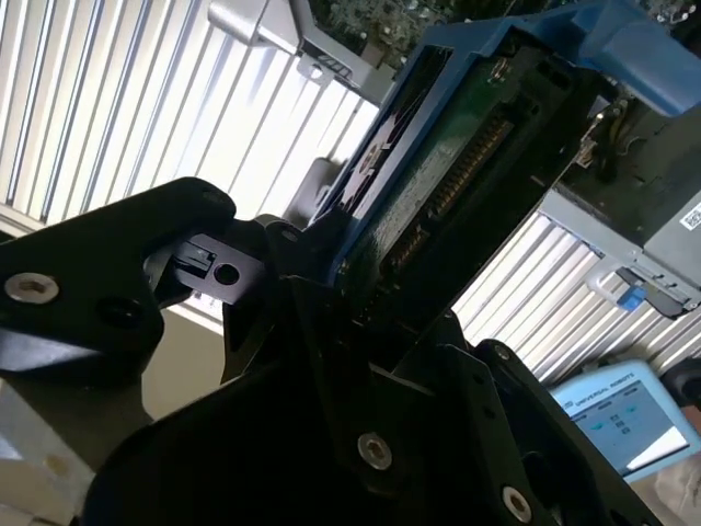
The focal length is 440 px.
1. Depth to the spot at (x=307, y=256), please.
approx. 12 cm
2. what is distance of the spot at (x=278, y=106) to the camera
approx. 45 cm
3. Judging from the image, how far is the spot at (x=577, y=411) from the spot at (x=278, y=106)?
approx. 53 cm
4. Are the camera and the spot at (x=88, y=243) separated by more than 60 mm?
yes
